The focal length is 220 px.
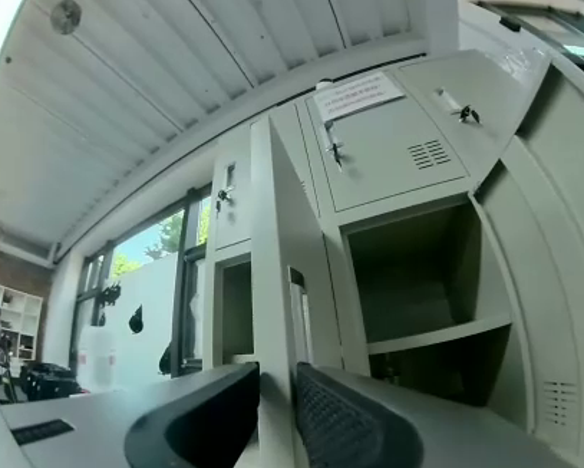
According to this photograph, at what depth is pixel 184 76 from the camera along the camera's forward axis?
1.320 m

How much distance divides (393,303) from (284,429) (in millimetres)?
668

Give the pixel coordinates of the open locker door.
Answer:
[281,226]

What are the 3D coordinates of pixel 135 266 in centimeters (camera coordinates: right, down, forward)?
(-165.2, 31.5, 195.6)

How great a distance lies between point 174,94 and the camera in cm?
141.1

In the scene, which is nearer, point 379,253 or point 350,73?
point 379,253

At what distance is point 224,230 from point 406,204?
0.397m

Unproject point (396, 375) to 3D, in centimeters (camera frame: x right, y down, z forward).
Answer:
(31.8, 41.1, 53.4)

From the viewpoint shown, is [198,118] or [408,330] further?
[198,118]

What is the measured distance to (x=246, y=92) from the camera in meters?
1.538

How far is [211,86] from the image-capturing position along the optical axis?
144.0 centimetres

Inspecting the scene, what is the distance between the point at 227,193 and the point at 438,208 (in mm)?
489

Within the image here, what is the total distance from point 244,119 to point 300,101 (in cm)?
110.9

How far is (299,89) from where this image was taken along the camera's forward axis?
1.409m

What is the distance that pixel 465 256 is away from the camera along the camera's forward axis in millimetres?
429

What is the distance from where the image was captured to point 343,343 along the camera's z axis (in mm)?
307

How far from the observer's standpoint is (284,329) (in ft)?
0.358

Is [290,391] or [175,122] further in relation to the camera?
[175,122]
